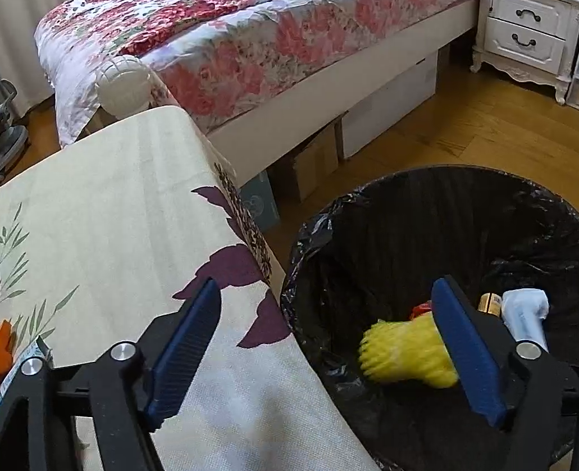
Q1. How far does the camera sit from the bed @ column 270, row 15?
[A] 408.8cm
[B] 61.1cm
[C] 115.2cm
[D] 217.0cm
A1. B

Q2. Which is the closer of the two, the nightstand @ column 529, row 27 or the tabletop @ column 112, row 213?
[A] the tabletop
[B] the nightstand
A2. A

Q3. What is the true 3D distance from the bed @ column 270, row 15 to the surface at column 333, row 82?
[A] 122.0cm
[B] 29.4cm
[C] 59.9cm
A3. B

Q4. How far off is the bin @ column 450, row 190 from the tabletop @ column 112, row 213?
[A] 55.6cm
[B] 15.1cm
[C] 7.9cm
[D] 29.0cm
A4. D

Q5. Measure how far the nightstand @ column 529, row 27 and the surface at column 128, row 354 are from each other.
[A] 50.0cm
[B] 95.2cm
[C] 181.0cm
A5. C

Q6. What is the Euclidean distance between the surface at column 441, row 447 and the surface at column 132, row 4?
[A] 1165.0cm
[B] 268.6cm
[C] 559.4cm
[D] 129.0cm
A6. D

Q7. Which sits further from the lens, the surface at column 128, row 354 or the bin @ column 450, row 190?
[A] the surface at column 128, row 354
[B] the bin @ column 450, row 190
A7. B

